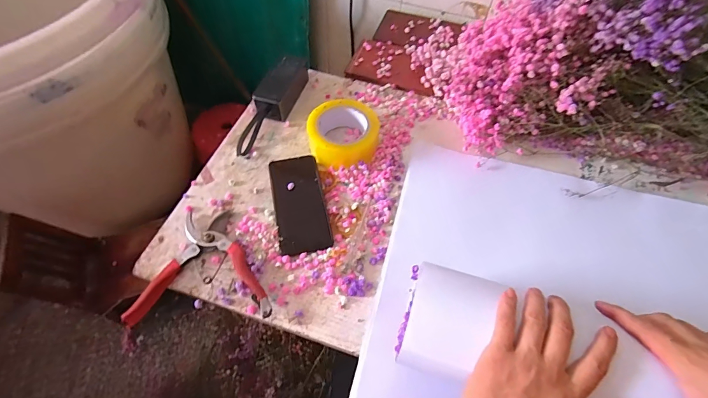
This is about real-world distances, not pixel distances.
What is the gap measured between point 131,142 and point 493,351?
37.58 inches

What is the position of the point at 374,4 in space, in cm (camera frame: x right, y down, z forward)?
(5.1, -49.8, 90.9)

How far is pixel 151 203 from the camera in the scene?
3.618 ft

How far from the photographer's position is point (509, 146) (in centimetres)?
58.7

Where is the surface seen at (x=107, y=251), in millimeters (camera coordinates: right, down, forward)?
(-661, 141, 956)

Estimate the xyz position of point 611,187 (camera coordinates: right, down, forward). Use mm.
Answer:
(397, -18, 548)

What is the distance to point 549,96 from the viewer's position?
23.71 inches

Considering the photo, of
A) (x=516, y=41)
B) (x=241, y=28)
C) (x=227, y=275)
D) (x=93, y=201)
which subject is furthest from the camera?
(x=241, y=28)

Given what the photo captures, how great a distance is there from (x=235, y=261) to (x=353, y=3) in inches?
29.60

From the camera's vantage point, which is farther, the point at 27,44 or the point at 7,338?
the point at 7,338

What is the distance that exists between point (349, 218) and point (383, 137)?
0.17m

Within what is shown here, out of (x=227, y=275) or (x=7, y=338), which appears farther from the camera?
(x=7, y=338)

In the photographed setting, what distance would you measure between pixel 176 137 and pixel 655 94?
1127 mm

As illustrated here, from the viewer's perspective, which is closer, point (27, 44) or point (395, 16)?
point (27, 44)

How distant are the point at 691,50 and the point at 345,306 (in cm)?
60.4

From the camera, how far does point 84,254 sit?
910mm

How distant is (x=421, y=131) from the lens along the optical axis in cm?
63.4

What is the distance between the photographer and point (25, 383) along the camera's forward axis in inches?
37.20

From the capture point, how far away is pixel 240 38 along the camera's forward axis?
3.591 feet

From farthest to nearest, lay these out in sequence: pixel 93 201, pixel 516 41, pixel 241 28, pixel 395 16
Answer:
pixel 241 28 > pixel 93 201 > pixel 395 16 > pixel 516 41

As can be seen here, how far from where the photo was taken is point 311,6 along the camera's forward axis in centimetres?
97.9

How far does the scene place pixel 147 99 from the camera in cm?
87.6

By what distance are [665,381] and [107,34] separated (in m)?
1.00
